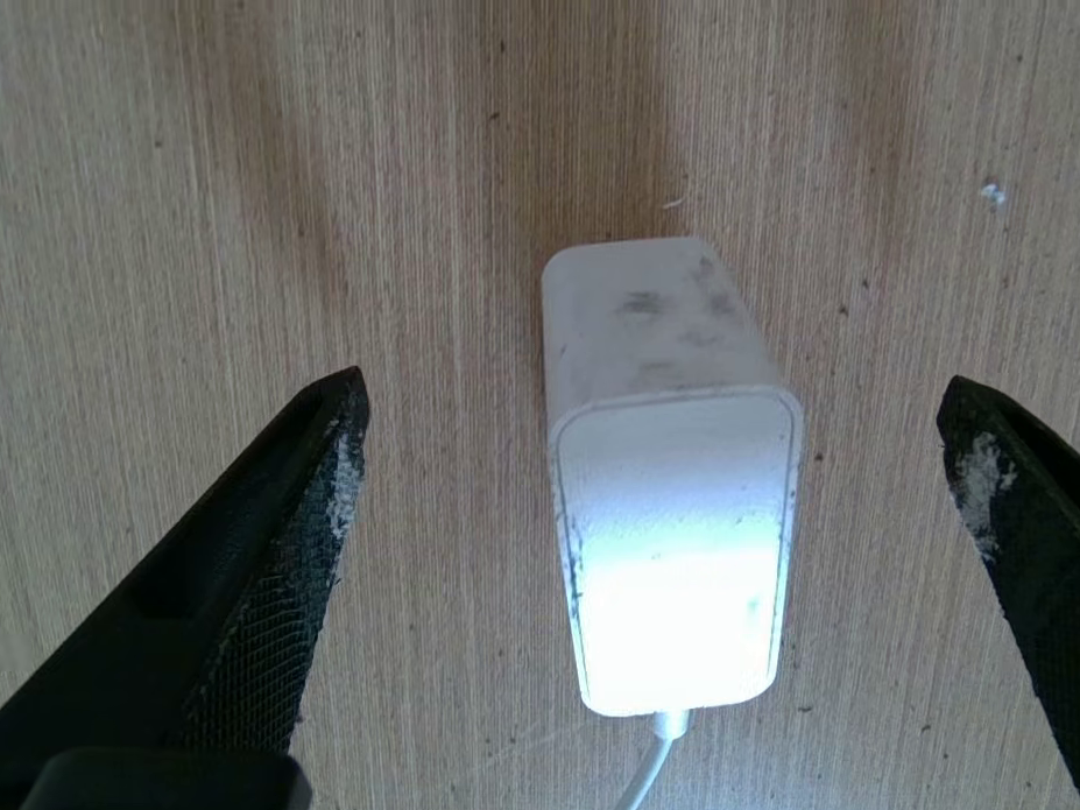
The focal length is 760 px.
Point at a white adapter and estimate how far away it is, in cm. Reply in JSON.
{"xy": [666, 465], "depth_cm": 8.6}
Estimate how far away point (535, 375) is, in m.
0.136
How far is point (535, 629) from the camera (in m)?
0.152
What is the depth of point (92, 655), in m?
0.066
